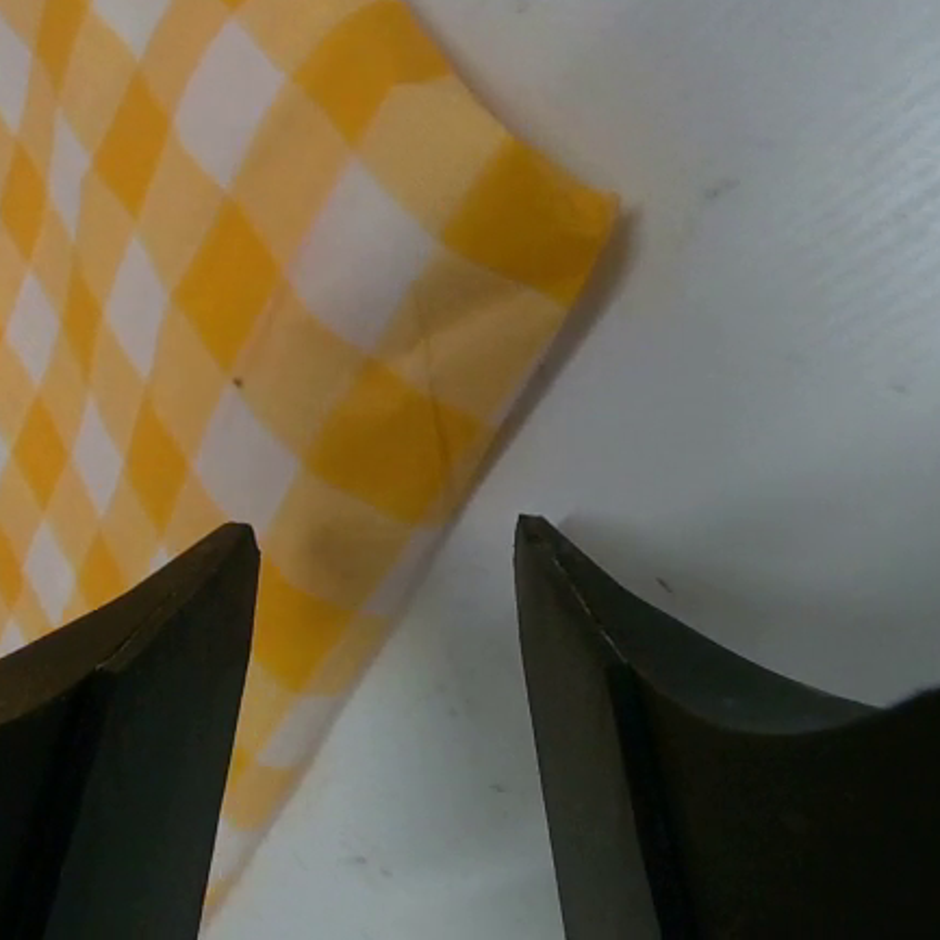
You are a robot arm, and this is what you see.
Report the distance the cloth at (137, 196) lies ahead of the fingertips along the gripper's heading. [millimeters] 93 millimeters more.
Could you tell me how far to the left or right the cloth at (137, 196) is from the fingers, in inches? Maybe 2.4 inches to the left.
